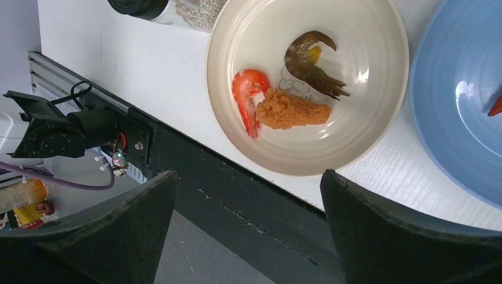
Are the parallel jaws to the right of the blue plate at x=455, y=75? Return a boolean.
false
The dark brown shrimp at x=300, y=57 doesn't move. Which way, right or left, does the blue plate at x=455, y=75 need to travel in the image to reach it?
left
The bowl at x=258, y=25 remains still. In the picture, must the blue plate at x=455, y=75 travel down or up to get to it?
up
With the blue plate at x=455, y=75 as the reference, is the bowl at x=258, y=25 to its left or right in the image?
left
